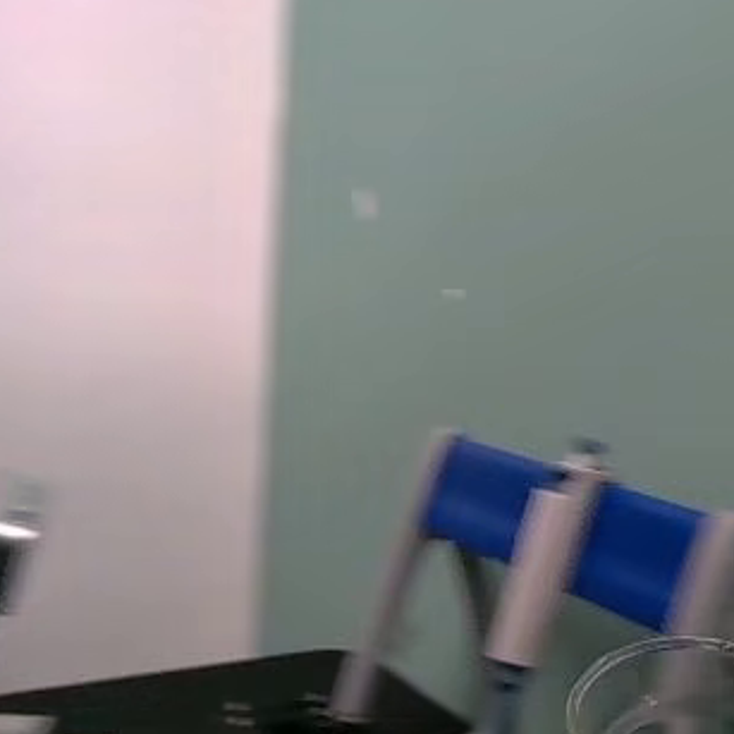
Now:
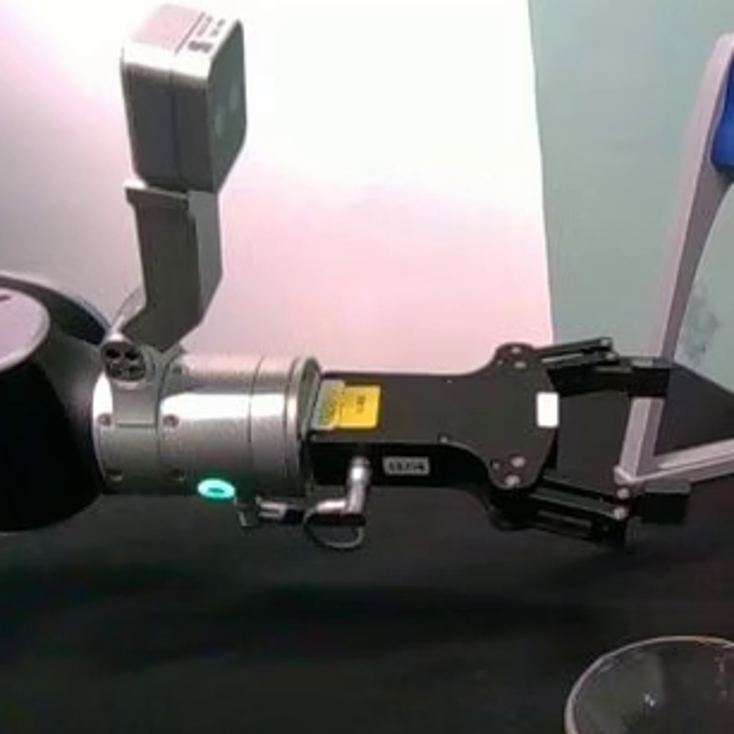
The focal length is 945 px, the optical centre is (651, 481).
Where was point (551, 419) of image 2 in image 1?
out of view
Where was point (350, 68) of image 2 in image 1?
[85, 359]
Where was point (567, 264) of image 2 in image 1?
[281, 551]
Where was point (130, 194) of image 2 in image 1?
out of view
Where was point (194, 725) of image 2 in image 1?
out of view
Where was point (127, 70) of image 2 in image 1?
out of view
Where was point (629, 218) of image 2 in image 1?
[346, 525]
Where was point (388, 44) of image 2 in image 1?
[129, 342]
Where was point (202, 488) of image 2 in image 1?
out of view
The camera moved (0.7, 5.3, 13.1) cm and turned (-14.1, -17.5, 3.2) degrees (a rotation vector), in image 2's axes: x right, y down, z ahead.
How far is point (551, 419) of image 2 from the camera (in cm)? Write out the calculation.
Same point in image 1: out of view, so can't triangulate
Depth by eye ≈ 37.6 cm
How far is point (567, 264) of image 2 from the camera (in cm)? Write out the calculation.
Same point in image 1: (281, 551)
Lens distortion: small
With the camera's turn undone = (281, 551) rotated by (14.1, 17.5, -3.2) degrees = (584, 330)
Parallax in y = 330 - 264 = 66 px
Pixels from centre = 330 - 481 = -151 px
Depth = (focal length * move down - pixels from centre * move ahead) / parallax = (945 * 5.3 - (-151) * 13.1) / 66 = (5008.5 - (-1978.1)) / 66 = 6986.6 / 66 = 105.9 cm
